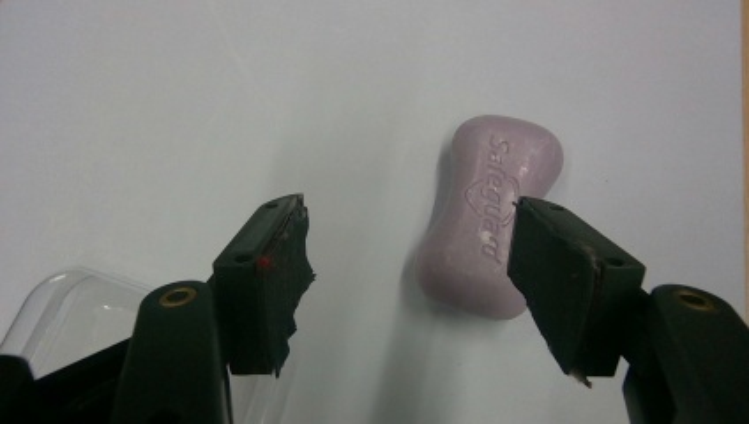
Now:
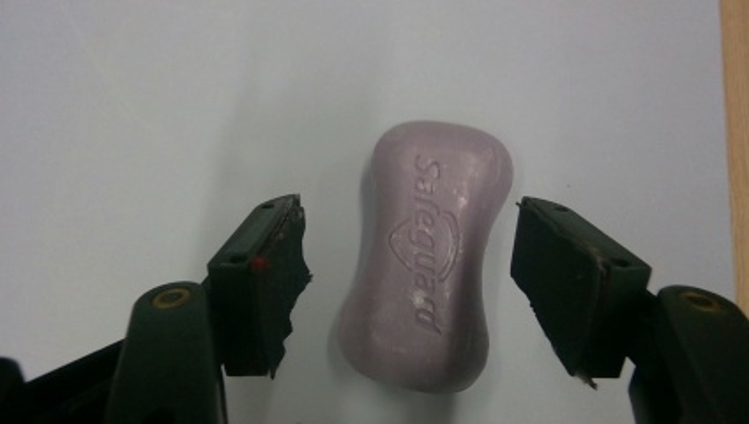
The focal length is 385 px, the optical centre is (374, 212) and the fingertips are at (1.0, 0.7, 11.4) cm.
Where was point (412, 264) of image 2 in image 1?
[482, 212]
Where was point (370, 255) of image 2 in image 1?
[446, 206]
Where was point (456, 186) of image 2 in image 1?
[520, 159]
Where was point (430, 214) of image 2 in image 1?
[498, 178]
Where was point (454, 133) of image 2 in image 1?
[521, 124]
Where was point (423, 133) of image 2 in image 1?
[496, 122]
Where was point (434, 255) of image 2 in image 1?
[499, 207]
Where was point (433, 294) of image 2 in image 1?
[497, 234]
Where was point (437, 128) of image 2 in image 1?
[507, 120]
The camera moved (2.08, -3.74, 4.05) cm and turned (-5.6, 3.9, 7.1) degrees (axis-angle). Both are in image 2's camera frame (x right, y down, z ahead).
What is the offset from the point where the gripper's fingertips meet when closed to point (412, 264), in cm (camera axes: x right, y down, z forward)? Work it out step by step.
Match in image 1: (482, 212)
Lens distortion: small
With the camera's turn undone = (482, 212) rotated by (5.6, -3.9, -7.1) degrees = (452, 163)
Parallax in y = 163 - 264 = -101 px
Pixels from centre = 163 - 212 = -49 px
Depth = (focal length * move down - pixels from centre * move ahead) / parallax = (385 * (-3.74) - (-49) * 4.05) / (-101) = (-1439.9 - (-198.45)) / (-101) = -1241.45 / (-101) = 12.3 cm
Right of the camera = (x - centre x) * depth / focal length = (412 - 374) * 12.3 / 385 = 1.2 cm
Down from the camera = (y - centre y) * depth / focal length = (264 - 212) * 12.3 / 385 = 1.7 cm
Offset = (right, down, depth) - fingertips = (1.2, 1.7, 12.3) - (1.0, 0.7, 11.4) = (0.2, 1.0, 0.9) cm
Between the fingers? maybe
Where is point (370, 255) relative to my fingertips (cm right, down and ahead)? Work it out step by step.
Match in image 1: (446, 206)
Lens distortion: small
With the camera's turn undone = (446, 206) rotated by (5.6, -3.9, -7.1) degrees = (416, 161)
Parallax in y = 161 - 255 = -94 px
Pixels from centre = 161 - 212 = -51 px
Depth = (focal length * move down - pixels from centre * move ahead) / parallax = (385 * (-3.74) - (-51) * 4.05) / (-94) = (-1439.9 - (-206.55)) / (-94) = -1233.35 / (-94) = 13.1 cm
Right of the camera = (x - centre x) * depth / focal length = (370 - 374) * 13.1 / 385 = -0.1 cm
Down from the camera = (y - centre y) * depth / focal length = (255 - 212) * 13.1 / 385 = 1.5 cm
Offset = (right, down, depth) - fingertips = (-0.1, 1.5, 13.1) - (1.0, 0.7, 11.4) = (-1.1, 0.8, 1.7) cm
Between the fingers? maybe
